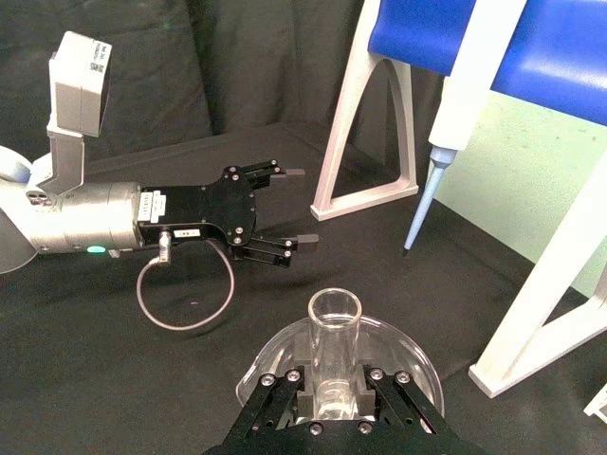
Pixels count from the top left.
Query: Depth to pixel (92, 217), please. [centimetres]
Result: ~28.8 centimetres.
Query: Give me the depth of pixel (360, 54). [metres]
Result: ~0.398 metres.
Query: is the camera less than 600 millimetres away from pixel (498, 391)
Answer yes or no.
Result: Yes.
